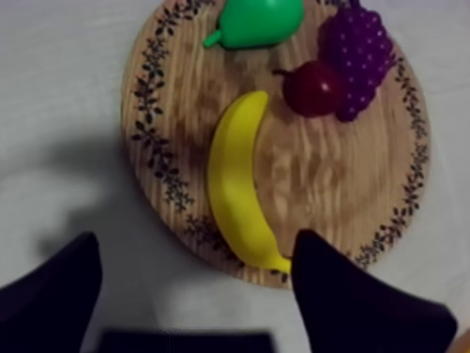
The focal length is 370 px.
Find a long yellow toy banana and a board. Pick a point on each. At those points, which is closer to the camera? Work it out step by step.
Long yellow toy banana: pixel (241, 222), depth ≈ 25.2 cm
Board: pixel (341, 173), depth ≈ 30.9 cm
Compare the depths: 25.2 < 30.9
Answer: long yellow toy banana
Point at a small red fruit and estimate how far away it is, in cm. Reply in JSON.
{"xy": [313, 87], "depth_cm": 27.6}
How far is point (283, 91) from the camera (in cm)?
30.5
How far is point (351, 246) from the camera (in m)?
0.29
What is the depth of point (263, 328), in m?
0.28
